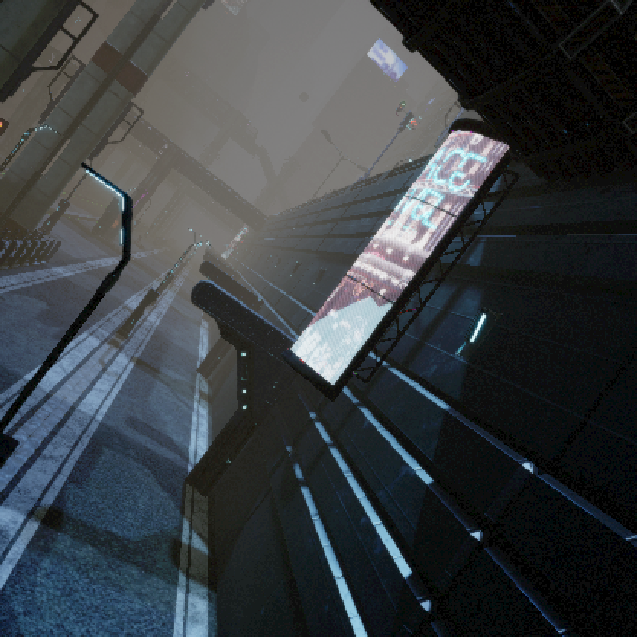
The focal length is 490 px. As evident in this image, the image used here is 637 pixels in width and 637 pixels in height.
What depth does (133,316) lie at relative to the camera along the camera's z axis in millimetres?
22242

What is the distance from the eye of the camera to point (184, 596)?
9421mm

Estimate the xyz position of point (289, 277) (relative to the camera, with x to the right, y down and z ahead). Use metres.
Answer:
(-1.46, -2.09, 25.26)

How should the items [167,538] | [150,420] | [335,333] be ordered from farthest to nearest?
[150,420]
[335,333]
[167,538]

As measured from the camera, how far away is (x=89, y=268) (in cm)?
3094

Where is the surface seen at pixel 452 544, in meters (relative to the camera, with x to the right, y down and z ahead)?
(1.52, 2.55, 5.39)

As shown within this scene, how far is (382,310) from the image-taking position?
39.3ft

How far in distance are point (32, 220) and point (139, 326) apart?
6.87m

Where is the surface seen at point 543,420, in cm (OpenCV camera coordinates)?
(268, 123, 569)

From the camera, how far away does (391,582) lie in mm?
5815

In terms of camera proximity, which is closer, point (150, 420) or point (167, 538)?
point (167, 538)

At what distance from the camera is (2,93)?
1323 centimetres

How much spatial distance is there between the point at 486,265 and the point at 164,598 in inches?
333

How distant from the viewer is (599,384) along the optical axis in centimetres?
534

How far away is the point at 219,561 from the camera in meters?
10.9

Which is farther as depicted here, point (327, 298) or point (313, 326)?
point (327, 298)

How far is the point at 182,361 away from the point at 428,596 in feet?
70.8

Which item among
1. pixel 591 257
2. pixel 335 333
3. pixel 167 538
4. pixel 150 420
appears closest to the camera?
pixel 591 257

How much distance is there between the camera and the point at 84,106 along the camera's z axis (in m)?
22.9

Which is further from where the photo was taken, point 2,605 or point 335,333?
point 335,333

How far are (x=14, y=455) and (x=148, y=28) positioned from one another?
20.6 metres

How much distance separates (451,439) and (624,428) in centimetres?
223

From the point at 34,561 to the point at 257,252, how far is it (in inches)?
1595
